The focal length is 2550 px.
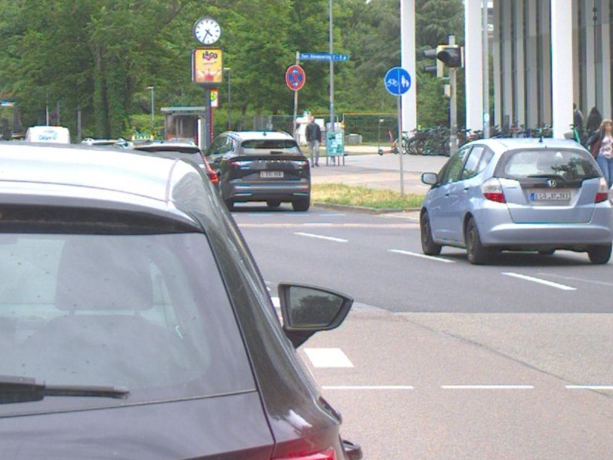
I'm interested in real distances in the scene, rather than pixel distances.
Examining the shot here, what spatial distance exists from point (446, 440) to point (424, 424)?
2.32 ft

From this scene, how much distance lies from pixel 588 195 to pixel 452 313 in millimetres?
8144

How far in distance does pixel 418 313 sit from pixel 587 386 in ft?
20.1

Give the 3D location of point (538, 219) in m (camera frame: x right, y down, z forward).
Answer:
(2.62, -0.12, 29.06)

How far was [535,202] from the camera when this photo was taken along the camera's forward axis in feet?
95.8

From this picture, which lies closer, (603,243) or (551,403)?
(551,403)

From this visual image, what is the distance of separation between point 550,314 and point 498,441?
9.23m

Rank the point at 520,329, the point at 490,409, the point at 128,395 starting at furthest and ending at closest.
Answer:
the point at 520,329, the point at 490,409, the point at 128,395

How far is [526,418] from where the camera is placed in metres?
13.2

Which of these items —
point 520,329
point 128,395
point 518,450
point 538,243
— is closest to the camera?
point 128,395

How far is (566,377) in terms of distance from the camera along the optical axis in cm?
1578

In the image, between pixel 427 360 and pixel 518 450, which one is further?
pixel 427 360

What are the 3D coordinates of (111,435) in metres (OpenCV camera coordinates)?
(-0.32, 0.33, 4.11)

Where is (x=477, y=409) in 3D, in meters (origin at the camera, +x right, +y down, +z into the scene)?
(0.91, 0.95, 13.78)

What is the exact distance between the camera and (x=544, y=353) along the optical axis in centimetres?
1740

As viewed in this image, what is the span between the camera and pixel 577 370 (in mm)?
16254

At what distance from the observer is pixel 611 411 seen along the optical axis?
540 inches

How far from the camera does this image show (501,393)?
1473cm

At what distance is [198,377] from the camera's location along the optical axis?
445 centimetres

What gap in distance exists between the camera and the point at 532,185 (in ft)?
95.6

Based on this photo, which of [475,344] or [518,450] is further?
[475,344]

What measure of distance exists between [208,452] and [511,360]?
42.2 feet

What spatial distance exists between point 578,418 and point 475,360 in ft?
11.5
